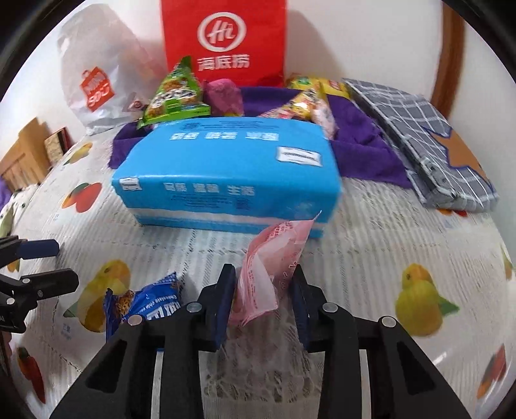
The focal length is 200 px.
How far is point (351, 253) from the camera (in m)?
0.138
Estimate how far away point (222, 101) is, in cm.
21.2
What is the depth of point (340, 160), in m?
0.181
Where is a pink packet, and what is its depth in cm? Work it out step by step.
Position in the image: (271, 259)
Edge pixels: (243, 259), (290, 278)
Size in the image = sqrt((290 - 243)^2 + (278 - 259)^2) = 51 px
Actual size: about 2.6 cm
Distance from the camera = focal length * actual size / size in the image = 200 * 2.6 / 51 = 10.2 cm
